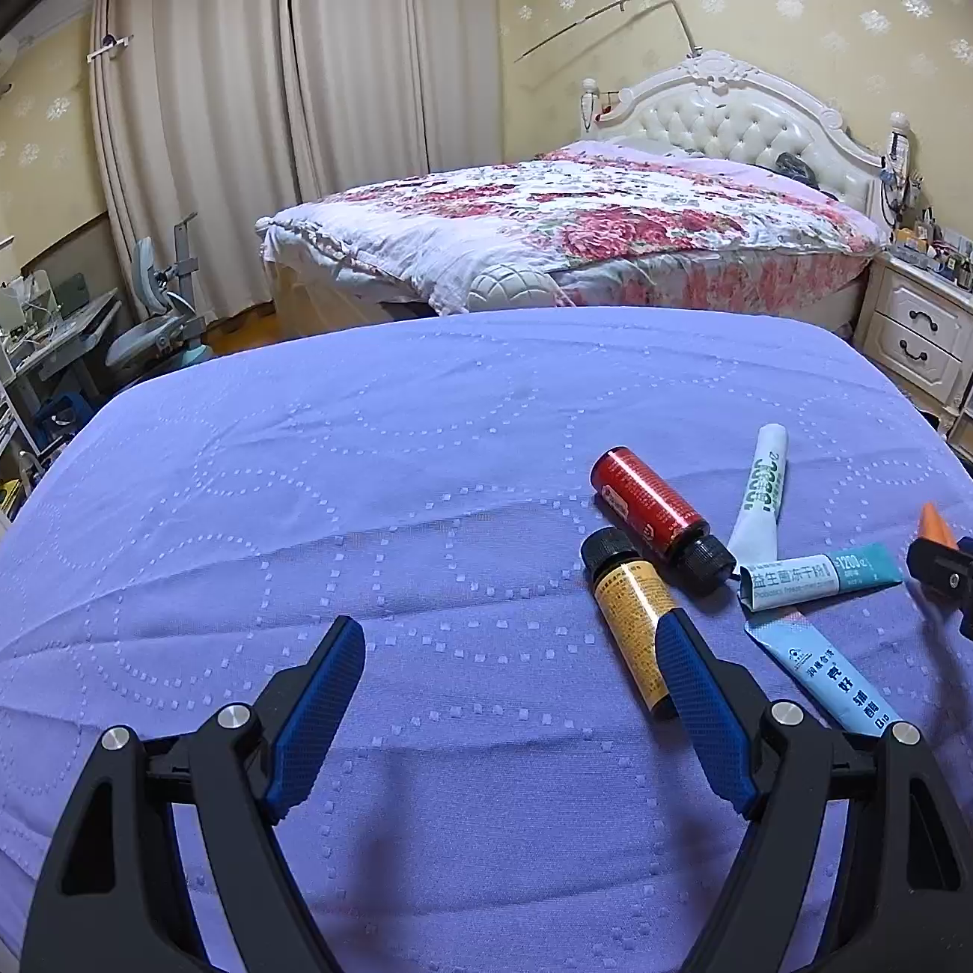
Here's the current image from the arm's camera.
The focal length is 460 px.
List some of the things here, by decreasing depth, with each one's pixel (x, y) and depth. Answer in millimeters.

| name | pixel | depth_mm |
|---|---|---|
| office chair | [166, 342] | 1487 |
| bed | [713, 181] | 1266 |
| white tube | [753, 540] | 173 |
| red bottle | [654, 510] | 173 |
| yellow bottle | [630, 594] | 144 |

